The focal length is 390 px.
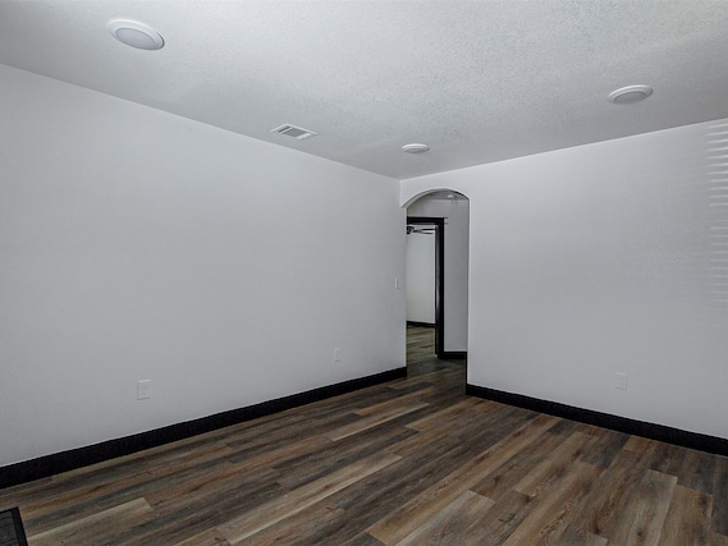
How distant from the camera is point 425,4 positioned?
5.76 ft

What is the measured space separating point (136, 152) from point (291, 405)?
259 cm

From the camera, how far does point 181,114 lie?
3155 mm

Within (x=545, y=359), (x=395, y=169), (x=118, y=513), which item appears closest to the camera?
(x=118, y=513)

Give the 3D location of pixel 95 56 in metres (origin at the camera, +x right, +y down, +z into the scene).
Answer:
(-1.55, -1.25, 2.33)

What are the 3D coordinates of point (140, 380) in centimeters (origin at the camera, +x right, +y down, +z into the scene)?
(-165, 80, 298)

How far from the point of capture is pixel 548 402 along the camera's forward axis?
3.82m

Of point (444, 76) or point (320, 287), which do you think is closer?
point (444, 76)

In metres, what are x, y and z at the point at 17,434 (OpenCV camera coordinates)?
(-2.13, 0.99, 2.50)

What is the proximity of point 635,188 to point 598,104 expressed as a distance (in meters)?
1.02

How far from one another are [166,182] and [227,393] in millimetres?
1821

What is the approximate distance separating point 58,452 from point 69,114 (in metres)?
2.23

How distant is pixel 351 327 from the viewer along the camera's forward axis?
4558 millimetres

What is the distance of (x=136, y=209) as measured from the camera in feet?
9.75

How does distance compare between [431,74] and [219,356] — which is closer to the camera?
[431,74]

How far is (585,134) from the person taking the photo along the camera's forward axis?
3333mm

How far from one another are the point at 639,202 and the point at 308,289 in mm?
3137

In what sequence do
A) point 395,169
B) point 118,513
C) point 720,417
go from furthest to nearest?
1. point 395,169
2. point 720,417
3. point 118,513

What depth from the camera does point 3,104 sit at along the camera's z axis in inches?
97.2

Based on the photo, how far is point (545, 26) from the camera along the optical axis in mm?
1884

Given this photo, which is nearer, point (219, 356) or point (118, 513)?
point (118, 513)

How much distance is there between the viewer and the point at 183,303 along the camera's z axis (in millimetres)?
3204

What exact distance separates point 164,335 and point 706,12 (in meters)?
3.77
